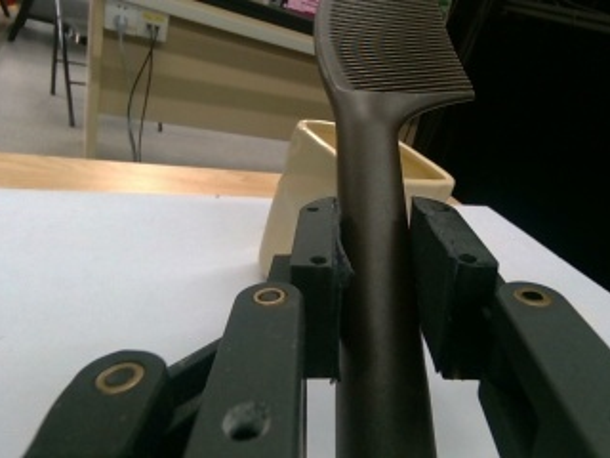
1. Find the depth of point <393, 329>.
Roughly 0.082 metres from the viewpoint.
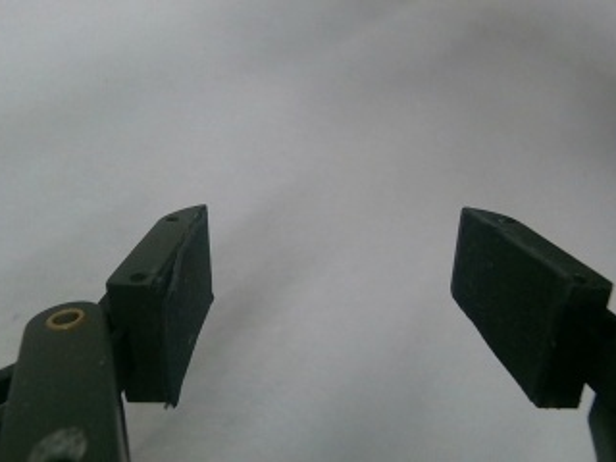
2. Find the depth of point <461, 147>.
Roughly 0.217 metres from the viewpoint.
